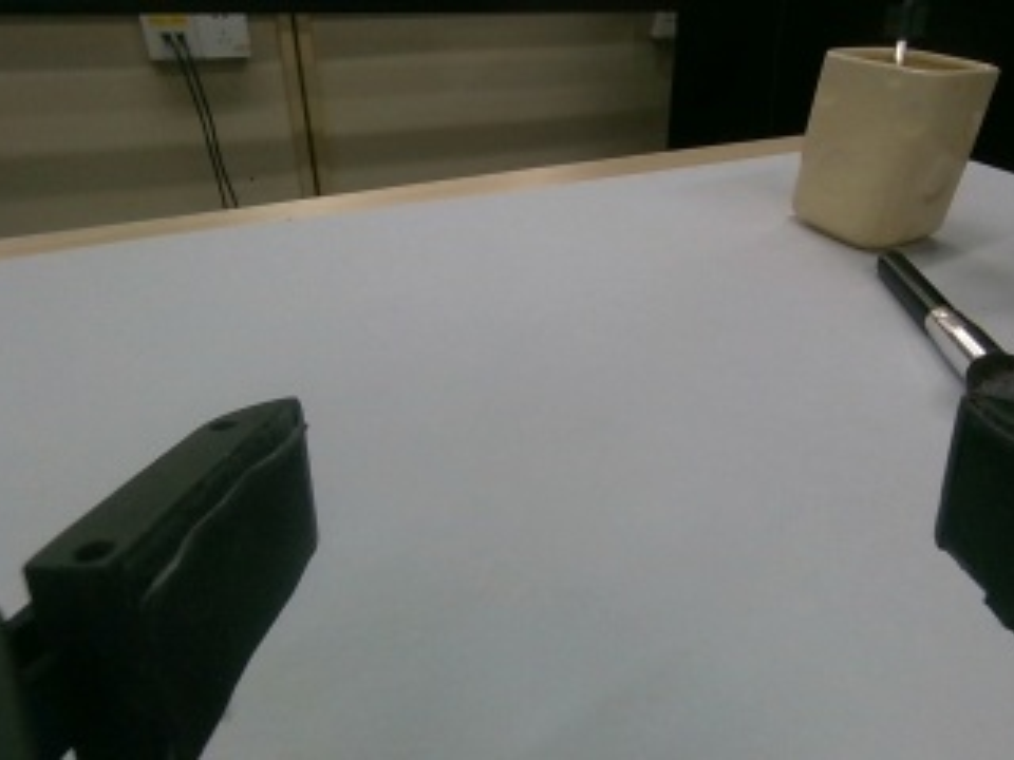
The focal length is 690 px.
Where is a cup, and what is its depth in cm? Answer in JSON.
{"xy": [895, 115], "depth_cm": 39.5}
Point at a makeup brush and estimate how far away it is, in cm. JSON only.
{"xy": [1002, 375], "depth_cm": 28.1}
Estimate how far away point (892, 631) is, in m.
0.20
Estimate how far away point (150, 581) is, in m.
0.06
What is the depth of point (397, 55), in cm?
146.5
